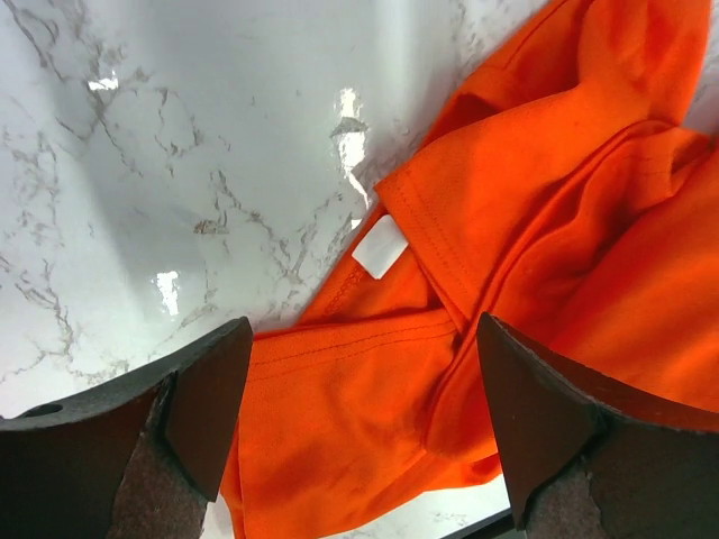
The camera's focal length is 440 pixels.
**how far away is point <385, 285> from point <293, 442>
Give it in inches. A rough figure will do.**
About 3 inches apart.

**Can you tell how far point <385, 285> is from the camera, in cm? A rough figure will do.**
Somewhere near 19 centimetres.

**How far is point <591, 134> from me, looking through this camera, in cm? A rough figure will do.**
18 centimetres.

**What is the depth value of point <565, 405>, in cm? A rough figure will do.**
Close to 8 centimetres.

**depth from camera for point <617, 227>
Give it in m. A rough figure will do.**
Point <617, 227> sits about 0.21 metres away.

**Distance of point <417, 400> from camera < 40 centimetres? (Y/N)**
Y

